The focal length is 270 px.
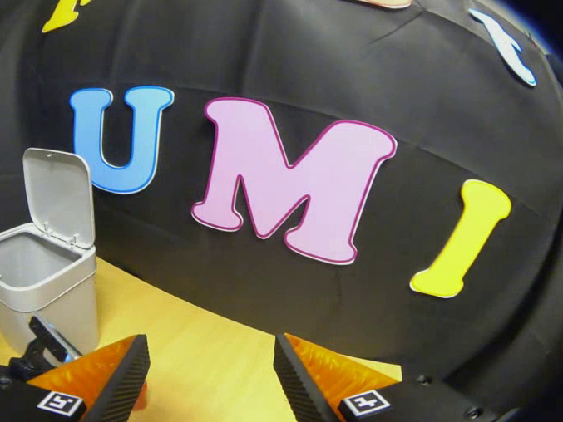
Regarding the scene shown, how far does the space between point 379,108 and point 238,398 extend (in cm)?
72.9

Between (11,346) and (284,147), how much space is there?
0.803 meters

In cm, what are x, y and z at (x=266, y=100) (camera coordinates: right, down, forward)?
(-1.7, -23.3, 46.1)

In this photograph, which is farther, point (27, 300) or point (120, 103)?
point (120, 103)

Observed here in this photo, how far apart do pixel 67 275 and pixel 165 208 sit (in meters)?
0.320

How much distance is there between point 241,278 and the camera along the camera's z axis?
637mm

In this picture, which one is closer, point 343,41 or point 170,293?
point 343,41

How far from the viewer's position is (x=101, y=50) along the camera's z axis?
449 mm

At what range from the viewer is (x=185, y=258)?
2.157 feet

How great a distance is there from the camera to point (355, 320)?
0.606 meters

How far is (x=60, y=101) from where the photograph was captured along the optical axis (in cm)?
52.4

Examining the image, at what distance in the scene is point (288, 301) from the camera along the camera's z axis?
633mm

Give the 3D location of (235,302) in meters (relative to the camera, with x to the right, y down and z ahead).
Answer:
(-0.116, 0.285, 0.680)

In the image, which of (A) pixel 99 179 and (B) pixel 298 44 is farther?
(A) pixel 99 179

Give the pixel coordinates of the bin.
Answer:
(34, 284)

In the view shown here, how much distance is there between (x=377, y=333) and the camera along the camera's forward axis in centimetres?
61.0

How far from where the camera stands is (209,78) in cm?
46.6

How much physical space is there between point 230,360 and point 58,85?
1.032 metres
